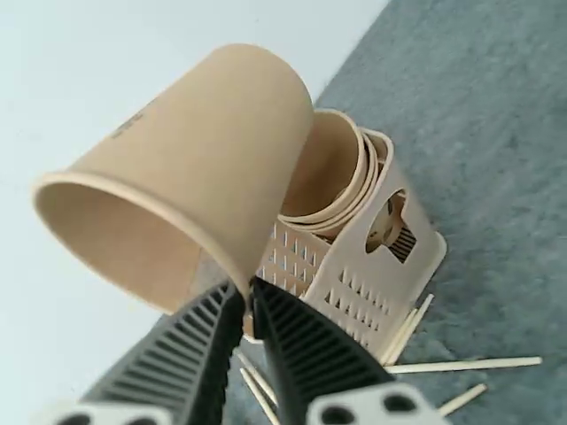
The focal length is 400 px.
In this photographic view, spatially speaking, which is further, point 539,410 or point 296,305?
point 539,410

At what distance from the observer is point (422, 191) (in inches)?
13.47

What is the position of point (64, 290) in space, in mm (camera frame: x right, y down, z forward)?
(-248, 94, 475)

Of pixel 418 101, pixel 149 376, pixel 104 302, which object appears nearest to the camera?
pixel 149 376

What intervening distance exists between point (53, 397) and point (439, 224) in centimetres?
53.1

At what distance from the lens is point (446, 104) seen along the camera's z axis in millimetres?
358

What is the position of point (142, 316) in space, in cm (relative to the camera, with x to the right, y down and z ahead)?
(-17.9, 14.2, 54.3)

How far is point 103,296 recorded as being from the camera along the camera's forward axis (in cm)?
50.2

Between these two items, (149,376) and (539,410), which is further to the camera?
(539,410)

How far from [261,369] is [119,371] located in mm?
300

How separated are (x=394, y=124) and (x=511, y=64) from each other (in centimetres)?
10.6

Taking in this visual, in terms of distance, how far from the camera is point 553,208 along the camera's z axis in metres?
0.30

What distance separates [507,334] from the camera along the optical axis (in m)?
0.28

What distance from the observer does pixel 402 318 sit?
0.32m

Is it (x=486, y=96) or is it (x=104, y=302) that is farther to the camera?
(x=104, y=302)

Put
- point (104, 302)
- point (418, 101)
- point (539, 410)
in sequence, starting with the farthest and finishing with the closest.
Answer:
point (104, 302)
point (418, 101)
point (539, 410)

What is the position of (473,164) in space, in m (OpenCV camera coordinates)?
(0.161, -0.038, 0.332)

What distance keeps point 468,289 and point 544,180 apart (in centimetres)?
10.1

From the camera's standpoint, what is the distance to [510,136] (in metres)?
0.33

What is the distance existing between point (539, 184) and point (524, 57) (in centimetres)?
11.5

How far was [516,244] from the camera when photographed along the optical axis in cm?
30.0

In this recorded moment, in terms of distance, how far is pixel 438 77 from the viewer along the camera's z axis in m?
0.37
